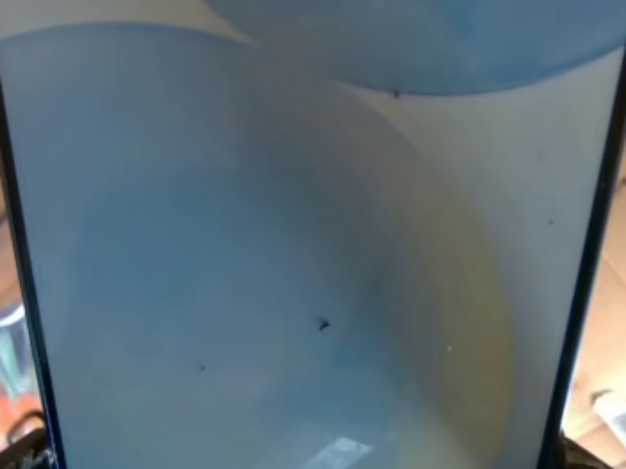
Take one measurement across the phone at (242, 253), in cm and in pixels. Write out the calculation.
True size ≈ 7.5 cm
Opposite edges: (16, 253), (596, 253)
Apparent size = 596 - 16 = 580 px
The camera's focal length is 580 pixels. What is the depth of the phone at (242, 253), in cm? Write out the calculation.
Depth = focal length × true size / apparent size = 580 × 7.5 / 580 = 7.5 cm
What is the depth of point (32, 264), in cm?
7.6
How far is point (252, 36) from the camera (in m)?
0.07
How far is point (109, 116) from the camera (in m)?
0.07
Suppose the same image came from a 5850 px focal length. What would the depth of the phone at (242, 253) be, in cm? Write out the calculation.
Depth = focal length × true size / apparent size = 5850 × 7.5 / 580 = 75.6 cm
